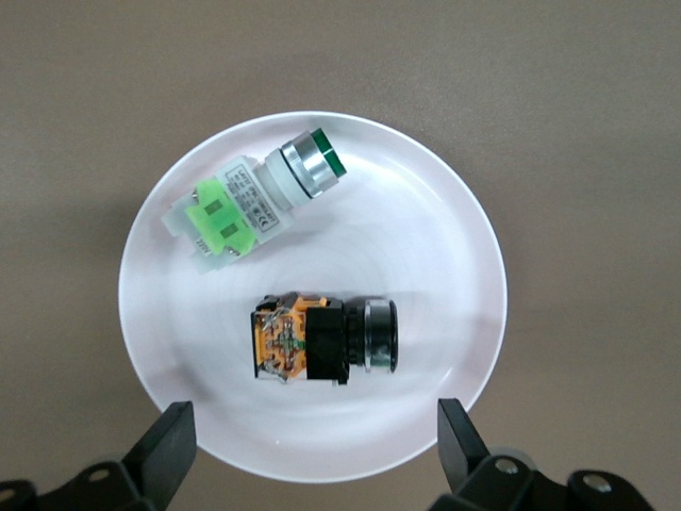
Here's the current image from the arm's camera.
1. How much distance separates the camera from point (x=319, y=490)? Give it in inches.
9.3in
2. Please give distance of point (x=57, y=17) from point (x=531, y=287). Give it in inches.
10.3in
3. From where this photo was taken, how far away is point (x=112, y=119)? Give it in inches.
7.7in
